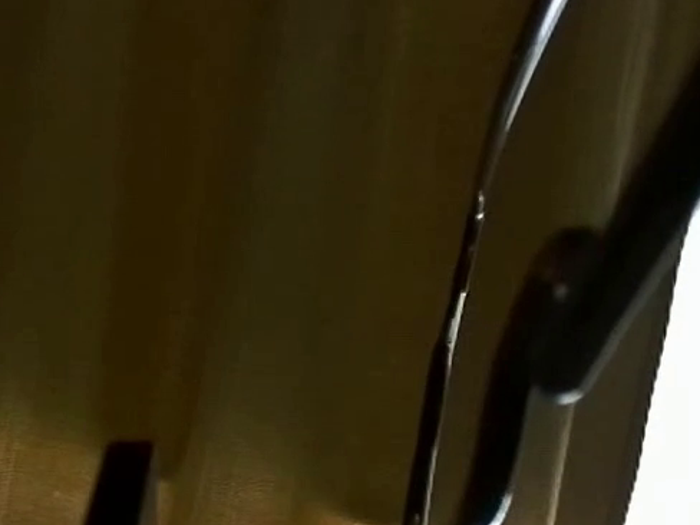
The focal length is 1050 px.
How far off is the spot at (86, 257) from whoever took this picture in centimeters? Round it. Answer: roughly 103 centimeters
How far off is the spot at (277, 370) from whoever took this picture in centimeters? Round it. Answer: roughly 100 centimeters
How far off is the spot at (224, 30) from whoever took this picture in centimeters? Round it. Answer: roughly 108 centimeters
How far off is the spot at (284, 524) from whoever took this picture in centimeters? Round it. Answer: roughly 97 centimeters
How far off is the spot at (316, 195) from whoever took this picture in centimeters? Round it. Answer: roughly 103 centimeters
